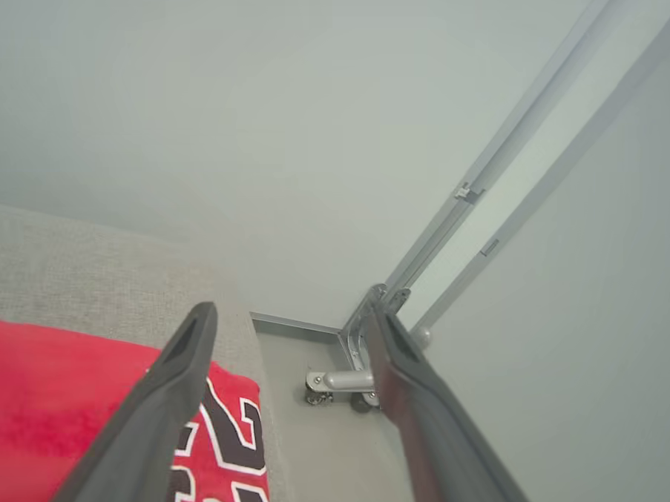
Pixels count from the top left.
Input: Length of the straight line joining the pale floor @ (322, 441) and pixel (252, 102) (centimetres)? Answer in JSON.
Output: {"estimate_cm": 56.4}
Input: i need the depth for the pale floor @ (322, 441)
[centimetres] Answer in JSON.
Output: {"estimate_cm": 61.7}
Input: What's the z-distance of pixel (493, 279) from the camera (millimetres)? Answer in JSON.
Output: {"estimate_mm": 609}
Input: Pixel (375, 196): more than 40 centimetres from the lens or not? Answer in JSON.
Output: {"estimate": true}
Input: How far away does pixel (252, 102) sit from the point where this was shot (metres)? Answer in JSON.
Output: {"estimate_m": 0.546}
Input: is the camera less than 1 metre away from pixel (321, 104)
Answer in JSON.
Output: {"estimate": true}
